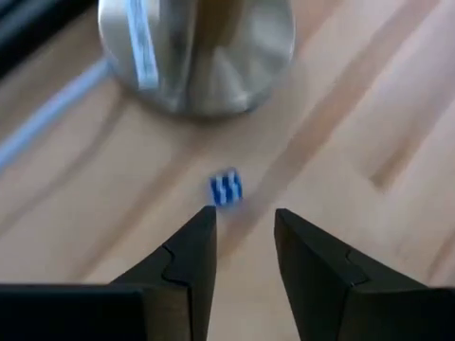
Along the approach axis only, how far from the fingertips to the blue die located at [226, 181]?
4.3 cm
